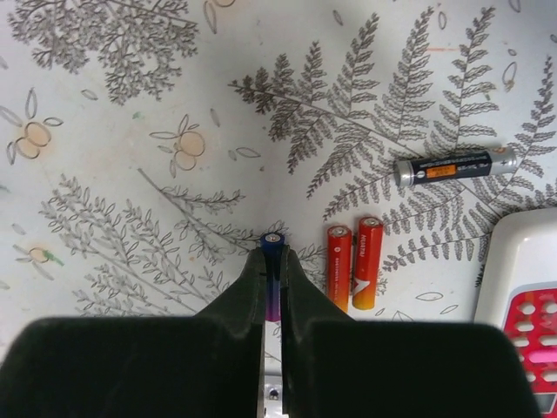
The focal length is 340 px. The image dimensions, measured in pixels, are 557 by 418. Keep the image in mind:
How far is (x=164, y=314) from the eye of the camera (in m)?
0.17

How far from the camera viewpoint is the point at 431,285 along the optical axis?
159 millimetres

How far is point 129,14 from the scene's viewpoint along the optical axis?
0.373 feet

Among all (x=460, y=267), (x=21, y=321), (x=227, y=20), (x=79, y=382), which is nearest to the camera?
(x=79, y=382)

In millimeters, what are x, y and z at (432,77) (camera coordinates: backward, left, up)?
(-120, -55, 48)

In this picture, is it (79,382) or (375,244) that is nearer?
(79,382)

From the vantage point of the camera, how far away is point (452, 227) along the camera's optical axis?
5.74 inches

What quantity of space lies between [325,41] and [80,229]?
128mm

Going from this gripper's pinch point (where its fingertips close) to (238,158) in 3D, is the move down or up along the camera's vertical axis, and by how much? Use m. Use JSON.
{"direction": "up", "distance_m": 0.041}

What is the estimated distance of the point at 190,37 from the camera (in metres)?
0.12

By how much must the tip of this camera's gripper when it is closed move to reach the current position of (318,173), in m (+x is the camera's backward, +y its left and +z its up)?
(0.012, -0.017, 0.035)

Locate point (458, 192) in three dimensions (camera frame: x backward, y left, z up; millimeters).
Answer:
(-139, -73, 8)

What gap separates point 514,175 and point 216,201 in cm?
12.1

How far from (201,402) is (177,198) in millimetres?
120

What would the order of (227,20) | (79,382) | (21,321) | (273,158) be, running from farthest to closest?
(21,321) > (273,158) > (227,20) > (79,382)

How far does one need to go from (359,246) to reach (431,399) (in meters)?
0.11

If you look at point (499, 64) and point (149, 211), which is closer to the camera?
point (499, 64)

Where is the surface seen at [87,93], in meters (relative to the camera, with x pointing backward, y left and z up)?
(-0.125, 0.071, 0.044)

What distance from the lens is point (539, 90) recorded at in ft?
0.40

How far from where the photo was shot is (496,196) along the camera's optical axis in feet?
0.46

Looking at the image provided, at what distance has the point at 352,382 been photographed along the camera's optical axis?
0.099 feet

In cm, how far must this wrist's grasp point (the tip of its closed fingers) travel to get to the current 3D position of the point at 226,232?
2.4

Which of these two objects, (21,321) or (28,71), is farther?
(21,321)

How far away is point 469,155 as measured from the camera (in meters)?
0.12

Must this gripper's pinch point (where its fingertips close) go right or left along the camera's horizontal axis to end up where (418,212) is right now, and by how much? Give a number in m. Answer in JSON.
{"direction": "right", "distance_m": 0.060}

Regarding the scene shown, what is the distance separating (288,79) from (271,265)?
0.07 m

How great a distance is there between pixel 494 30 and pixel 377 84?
1.61 inches
